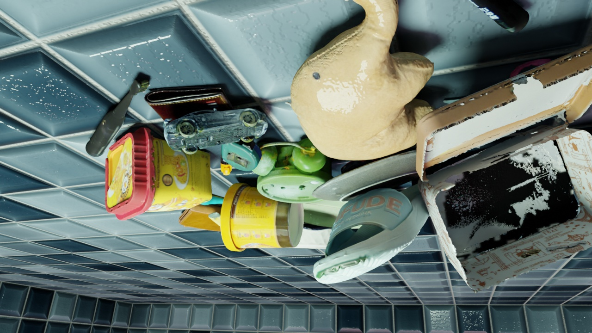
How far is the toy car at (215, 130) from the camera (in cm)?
49.9
